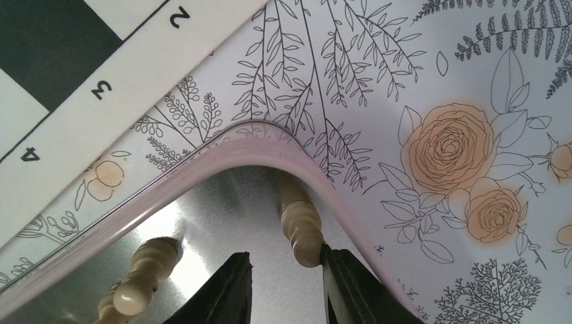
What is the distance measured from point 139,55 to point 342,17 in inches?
2.88

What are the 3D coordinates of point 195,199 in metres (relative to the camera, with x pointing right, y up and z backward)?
(-0.036, -0.014, -0.114)

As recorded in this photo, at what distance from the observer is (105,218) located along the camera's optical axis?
0.379 feet

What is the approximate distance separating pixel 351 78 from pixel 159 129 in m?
0.075

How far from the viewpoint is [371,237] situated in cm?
12.9

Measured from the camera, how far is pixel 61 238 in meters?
0.116

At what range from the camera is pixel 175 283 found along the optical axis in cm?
12.3

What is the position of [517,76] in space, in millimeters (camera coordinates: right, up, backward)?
(94, 36, -116)

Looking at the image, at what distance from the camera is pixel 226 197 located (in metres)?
0.115

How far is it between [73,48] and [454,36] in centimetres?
13.8

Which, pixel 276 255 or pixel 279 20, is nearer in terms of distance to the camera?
pixel 279 20

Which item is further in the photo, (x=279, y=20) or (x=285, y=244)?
(x=285, y=244)

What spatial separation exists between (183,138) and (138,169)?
0.071ft

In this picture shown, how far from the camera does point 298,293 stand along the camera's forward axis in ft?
0.430

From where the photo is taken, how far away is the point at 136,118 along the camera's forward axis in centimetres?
10.5

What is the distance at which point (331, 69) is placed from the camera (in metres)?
0.109

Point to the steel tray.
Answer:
(203, 173)
